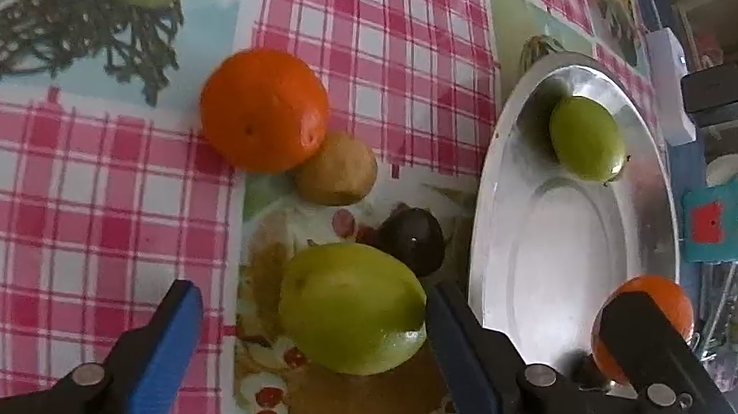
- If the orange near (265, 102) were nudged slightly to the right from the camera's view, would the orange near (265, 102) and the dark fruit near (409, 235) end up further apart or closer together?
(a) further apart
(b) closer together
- b
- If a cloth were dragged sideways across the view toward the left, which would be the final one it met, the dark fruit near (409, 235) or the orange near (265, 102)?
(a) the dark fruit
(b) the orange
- b
